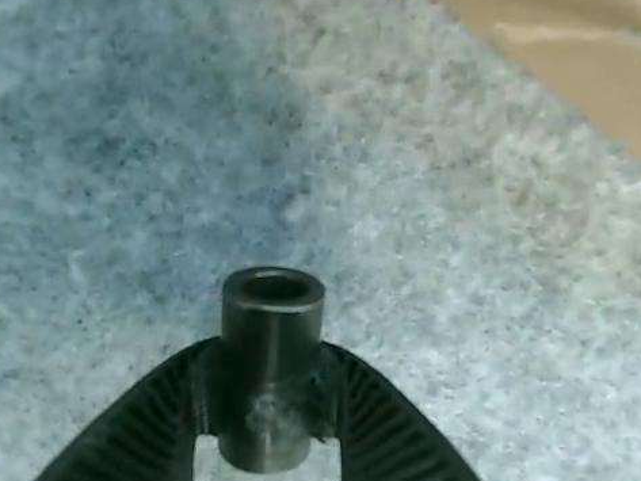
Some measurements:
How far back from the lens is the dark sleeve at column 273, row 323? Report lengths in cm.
10.5
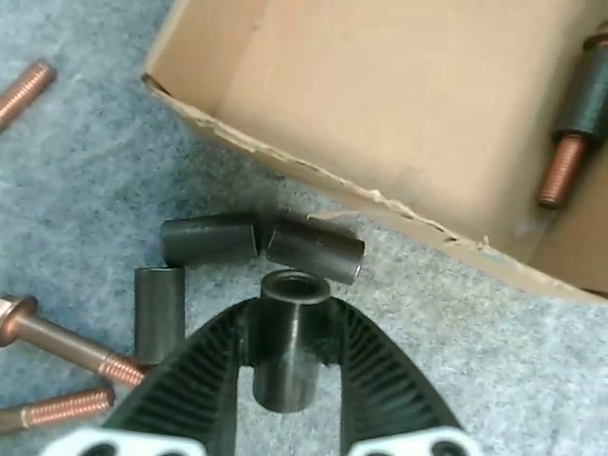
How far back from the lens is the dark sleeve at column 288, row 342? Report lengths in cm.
11.1
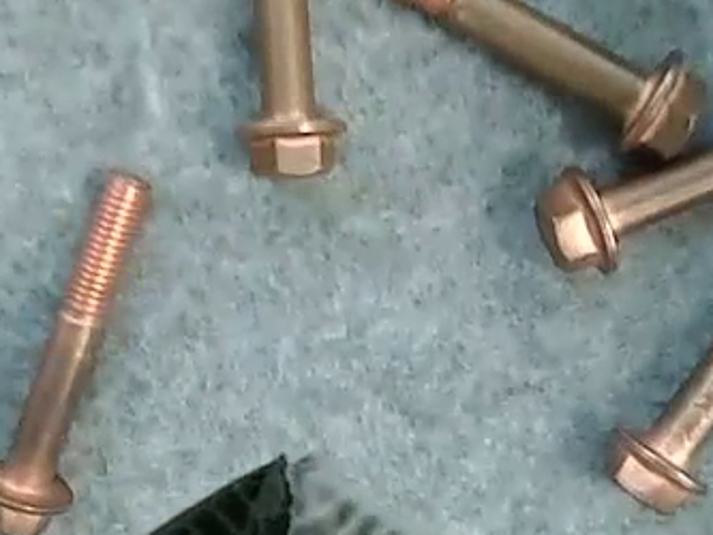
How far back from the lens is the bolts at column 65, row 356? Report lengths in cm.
18.2
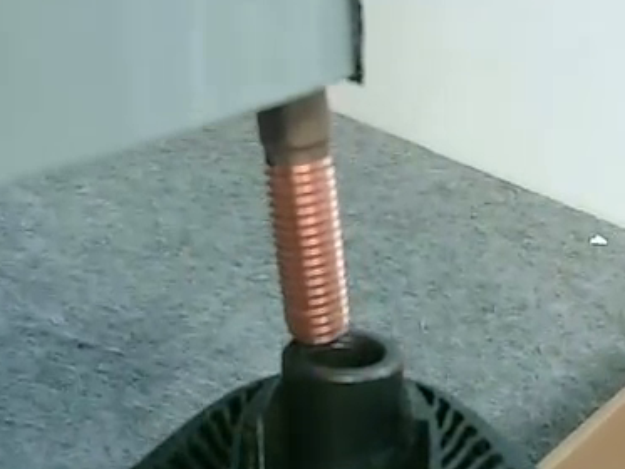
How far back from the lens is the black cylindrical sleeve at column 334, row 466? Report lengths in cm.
10.9
